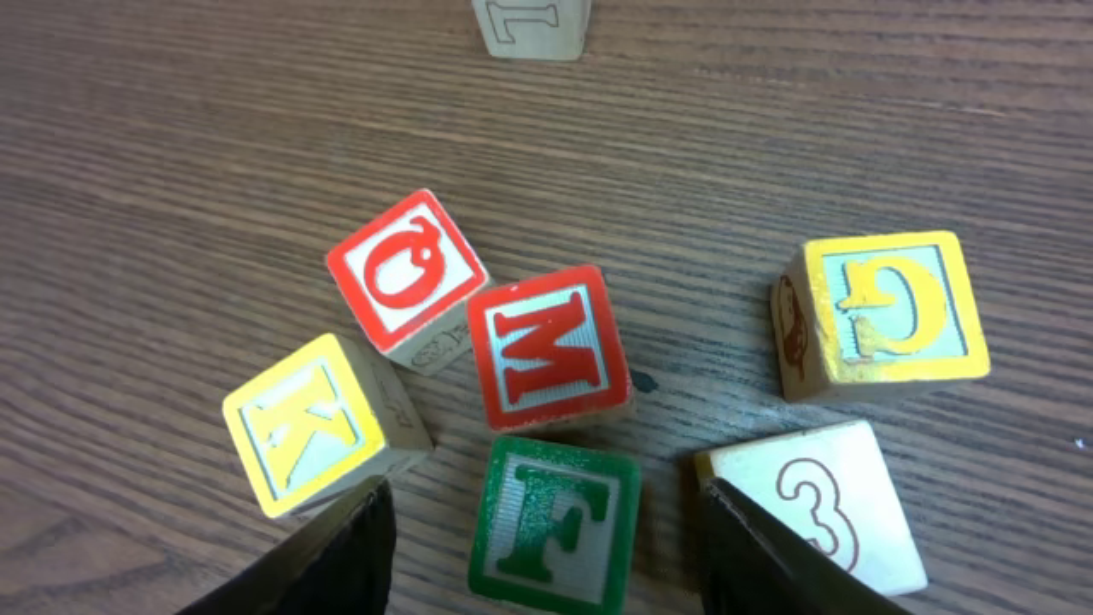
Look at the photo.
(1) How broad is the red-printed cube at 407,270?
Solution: approx. 3.0 cm
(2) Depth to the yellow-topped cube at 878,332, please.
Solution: approx. 10.6 cm
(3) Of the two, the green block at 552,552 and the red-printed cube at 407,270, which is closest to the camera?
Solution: the green block
